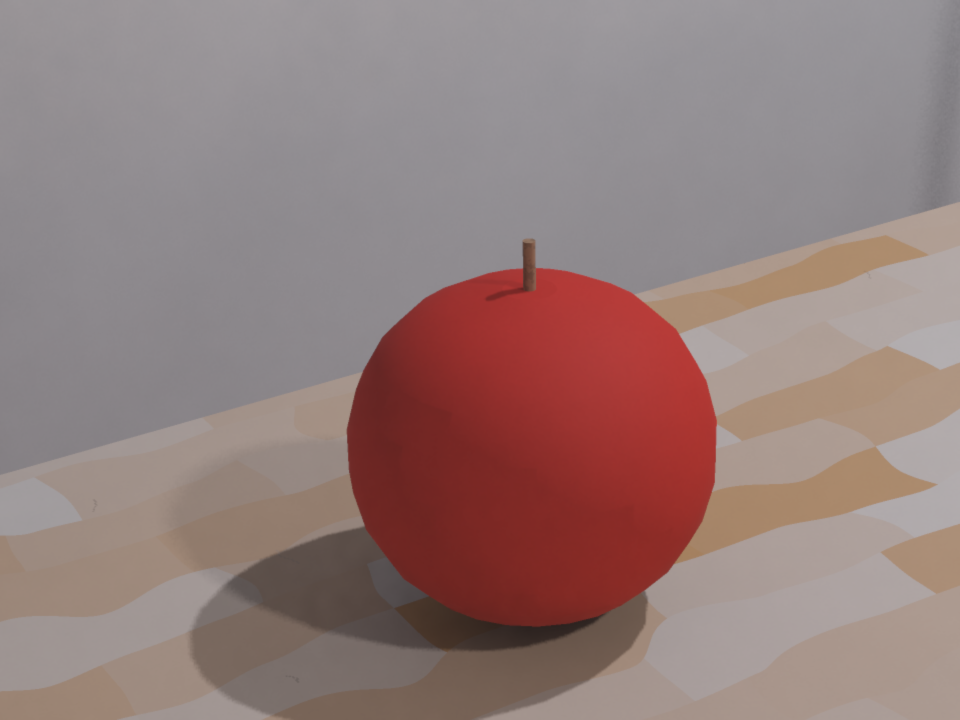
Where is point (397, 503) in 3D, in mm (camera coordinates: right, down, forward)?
(-16, 27, 418)

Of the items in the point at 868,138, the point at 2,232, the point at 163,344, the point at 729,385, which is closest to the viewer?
the point at 729,385

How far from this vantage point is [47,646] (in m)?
0.442

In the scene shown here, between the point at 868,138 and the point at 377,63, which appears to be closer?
the point at 377,63

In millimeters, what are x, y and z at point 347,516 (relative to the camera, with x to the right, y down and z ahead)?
(-30, 35, 488)

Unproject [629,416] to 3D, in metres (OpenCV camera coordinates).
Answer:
(0.028, 0.011, 0.410)

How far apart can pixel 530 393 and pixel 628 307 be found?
3.3 cm

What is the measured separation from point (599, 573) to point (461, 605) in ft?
0.096

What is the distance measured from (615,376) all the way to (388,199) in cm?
33.6

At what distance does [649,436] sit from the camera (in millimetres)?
412

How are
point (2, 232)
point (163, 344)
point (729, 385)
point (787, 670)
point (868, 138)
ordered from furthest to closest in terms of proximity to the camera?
point (868, 138) > point (163, 344) > point (2, 232) > point (729, 385) > point (787, 670)

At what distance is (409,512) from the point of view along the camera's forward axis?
0.416m

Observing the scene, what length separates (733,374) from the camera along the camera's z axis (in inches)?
21.62

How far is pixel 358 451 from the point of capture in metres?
0.428

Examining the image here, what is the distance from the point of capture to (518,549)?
0.410 metres

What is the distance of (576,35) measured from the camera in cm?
75.7

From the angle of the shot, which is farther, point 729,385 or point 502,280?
point 729,385

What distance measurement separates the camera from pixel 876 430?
0.520 metres

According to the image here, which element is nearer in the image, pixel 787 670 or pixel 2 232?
pixel 787 670

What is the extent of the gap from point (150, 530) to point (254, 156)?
0.243 metres

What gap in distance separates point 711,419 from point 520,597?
0.173 feet

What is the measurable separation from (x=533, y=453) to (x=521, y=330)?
0.025 meters

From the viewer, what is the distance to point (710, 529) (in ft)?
1.570
